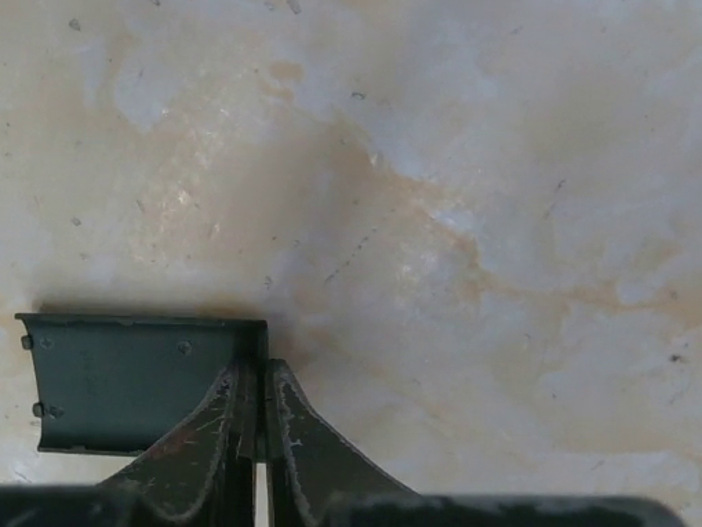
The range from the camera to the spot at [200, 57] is 125 millimetres.
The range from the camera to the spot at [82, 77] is 125 millimetres.
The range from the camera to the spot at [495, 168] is 136 millimetres.
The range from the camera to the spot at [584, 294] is 146 millimetres.
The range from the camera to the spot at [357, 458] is 85 millimetres.
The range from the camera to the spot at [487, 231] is 140 millimetres.
